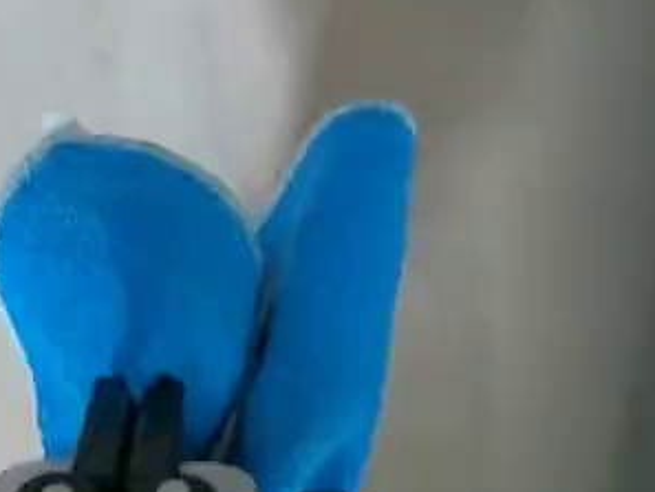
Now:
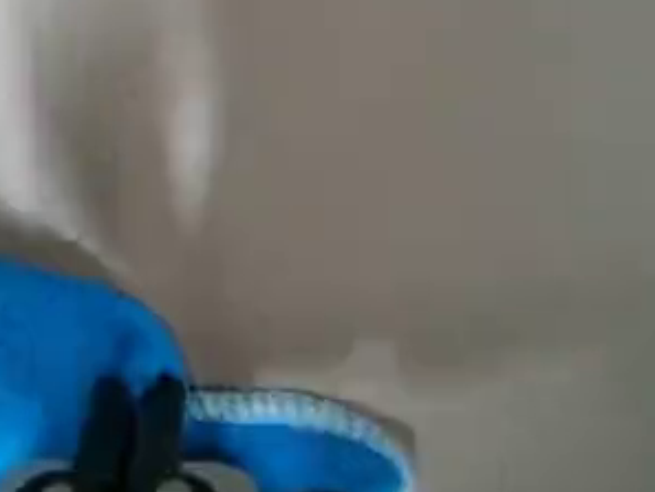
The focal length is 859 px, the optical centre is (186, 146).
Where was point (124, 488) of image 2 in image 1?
on the gripper
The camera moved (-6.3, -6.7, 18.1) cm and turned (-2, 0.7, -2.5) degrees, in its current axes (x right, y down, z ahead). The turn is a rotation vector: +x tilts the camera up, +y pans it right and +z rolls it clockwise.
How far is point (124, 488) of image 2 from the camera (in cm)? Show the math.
In image 1: it moves with the camera, so can't triangulate
Depth: about 12.1 cm
